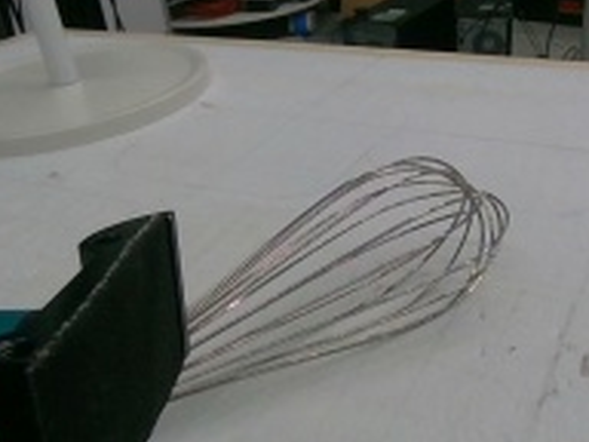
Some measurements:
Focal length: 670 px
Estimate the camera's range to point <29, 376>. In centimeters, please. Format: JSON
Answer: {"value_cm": 6.5}
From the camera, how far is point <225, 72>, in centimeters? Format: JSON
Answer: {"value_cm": 53.2}
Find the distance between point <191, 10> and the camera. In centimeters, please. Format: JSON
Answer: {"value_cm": 286.2}
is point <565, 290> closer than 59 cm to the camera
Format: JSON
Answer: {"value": true}
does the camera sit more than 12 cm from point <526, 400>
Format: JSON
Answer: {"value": true}
